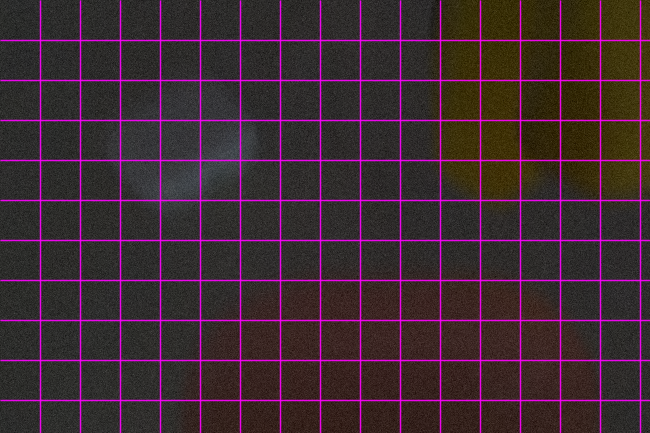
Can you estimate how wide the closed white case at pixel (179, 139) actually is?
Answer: That'd be about 0.059 metres.
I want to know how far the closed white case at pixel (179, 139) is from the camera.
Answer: The closed white case at pixel (179, 139) sits about 0.301 metres away.
